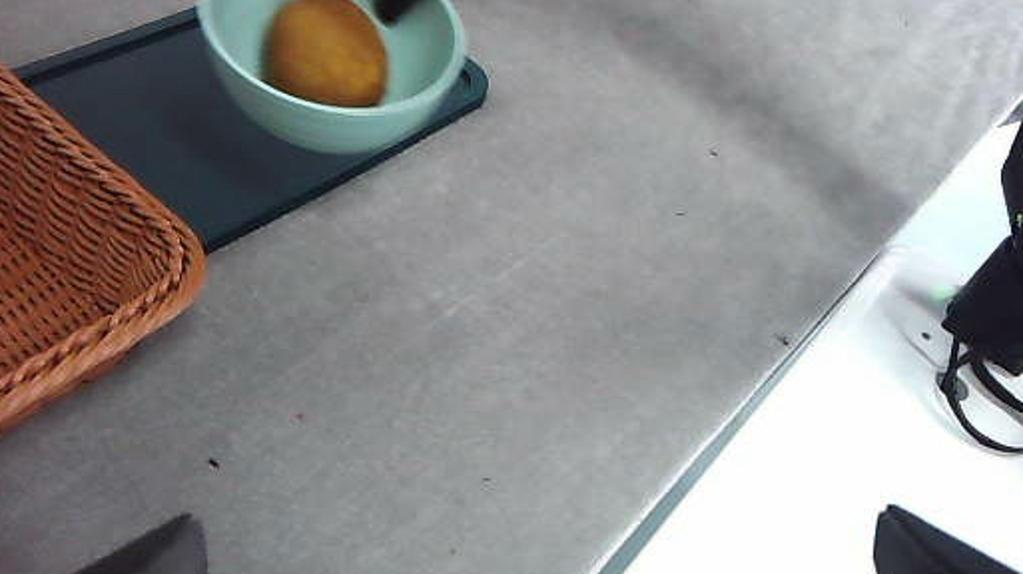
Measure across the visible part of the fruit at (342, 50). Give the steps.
Actual size ≈ 6.3 cm
Edge pixels: (268, 50), (385, 50)
Apparent size = 385 - 268 = 117 px
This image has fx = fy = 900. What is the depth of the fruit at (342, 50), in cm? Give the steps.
Distance from the camera = focal length × actual size / apparent size = 900 × 6.3 / 117 = 48.5 cm
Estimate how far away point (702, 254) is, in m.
0.558
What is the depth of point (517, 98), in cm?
60.8
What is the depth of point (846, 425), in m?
0.501
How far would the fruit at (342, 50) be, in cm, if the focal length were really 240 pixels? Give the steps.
Distance from the camera = focal length × actual size / apparent size = 240 × 6.3 / 117 = 12.9 cm
